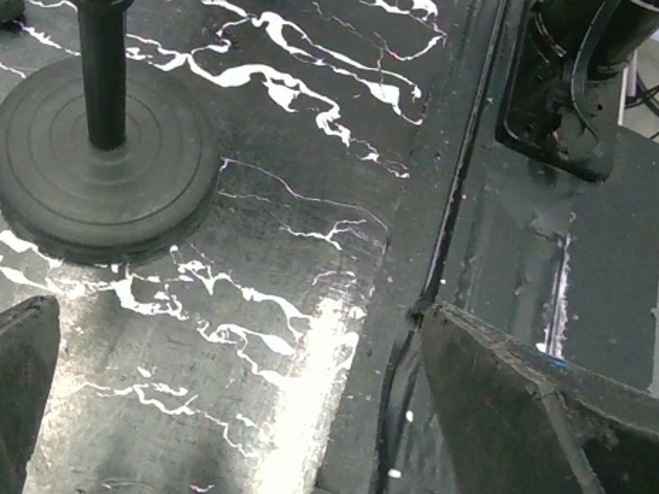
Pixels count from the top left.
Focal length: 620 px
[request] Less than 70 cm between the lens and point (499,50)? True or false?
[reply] true
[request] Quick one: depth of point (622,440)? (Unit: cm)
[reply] 7.8
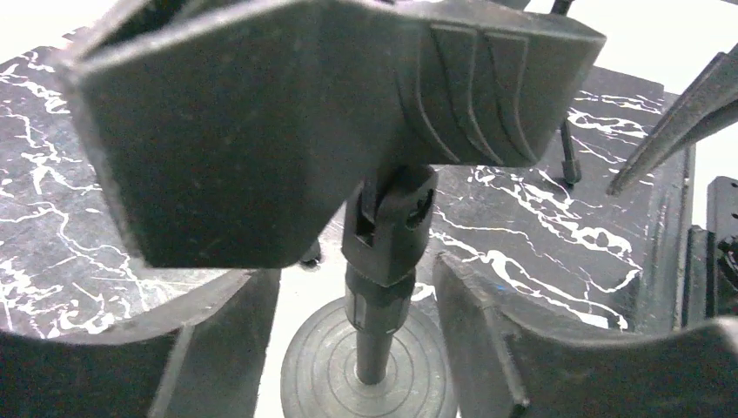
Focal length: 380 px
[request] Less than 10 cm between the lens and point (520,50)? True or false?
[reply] true
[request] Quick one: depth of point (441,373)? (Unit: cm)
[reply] 23.8
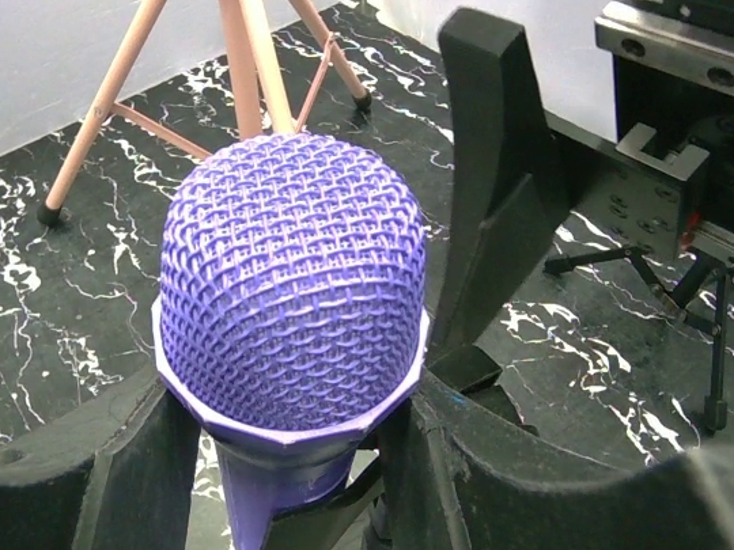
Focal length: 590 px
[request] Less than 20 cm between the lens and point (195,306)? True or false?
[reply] true
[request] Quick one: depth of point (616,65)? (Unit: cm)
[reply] 16.1
